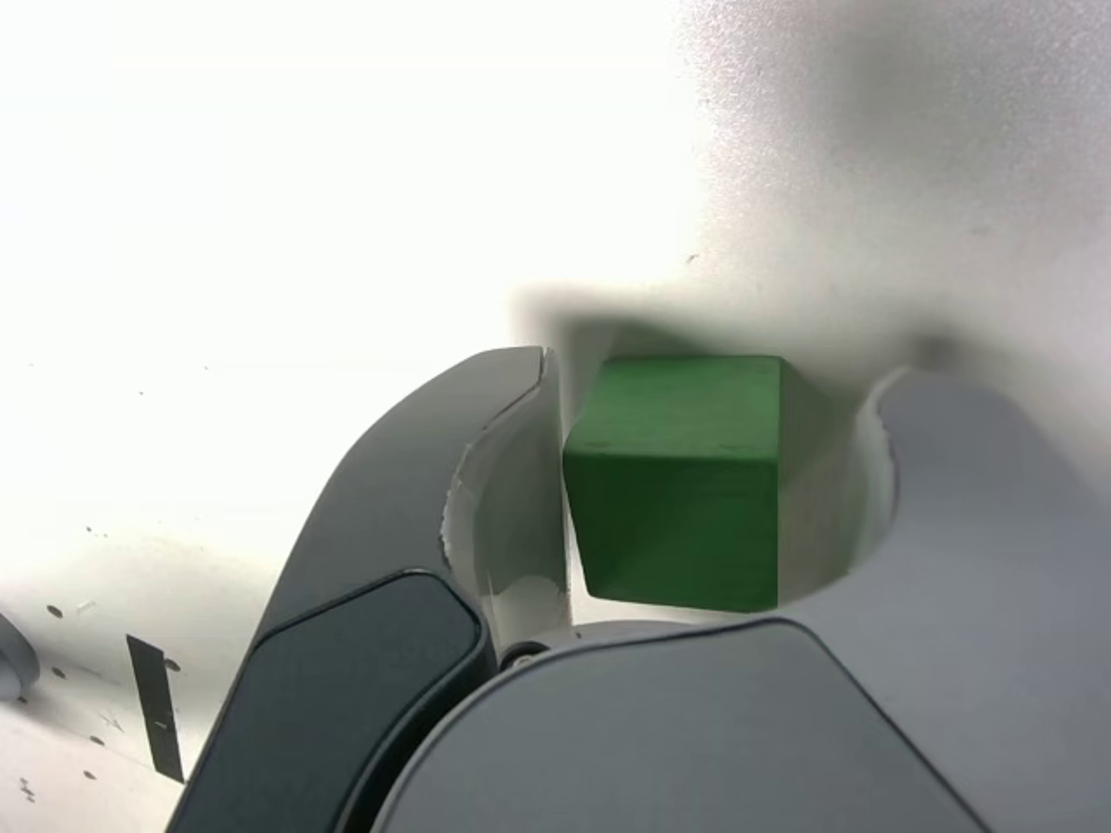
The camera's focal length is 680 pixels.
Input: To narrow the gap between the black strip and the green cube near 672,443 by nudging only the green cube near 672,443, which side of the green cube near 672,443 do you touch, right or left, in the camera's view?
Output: Right
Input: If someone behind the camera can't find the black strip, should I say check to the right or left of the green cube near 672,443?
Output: Left
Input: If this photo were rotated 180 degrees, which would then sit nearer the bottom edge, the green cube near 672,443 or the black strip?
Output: The green cube
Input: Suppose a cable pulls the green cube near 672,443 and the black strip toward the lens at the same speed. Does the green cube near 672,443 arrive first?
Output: Yes
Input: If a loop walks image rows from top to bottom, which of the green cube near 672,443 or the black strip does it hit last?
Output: The black strip
